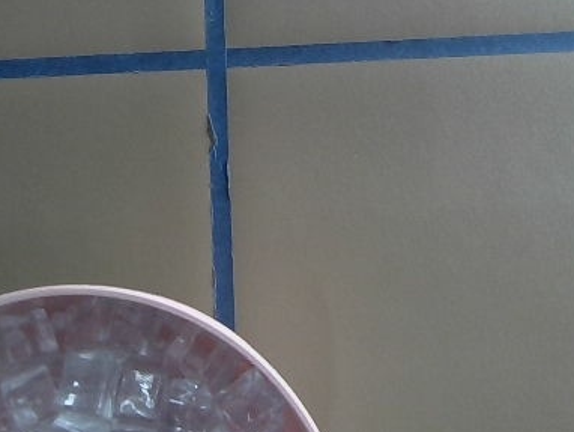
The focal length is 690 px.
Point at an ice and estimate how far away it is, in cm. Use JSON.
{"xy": [29, 395], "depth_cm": 29.4}
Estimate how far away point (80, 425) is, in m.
0.285
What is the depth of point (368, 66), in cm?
35.4
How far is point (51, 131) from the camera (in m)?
0.358
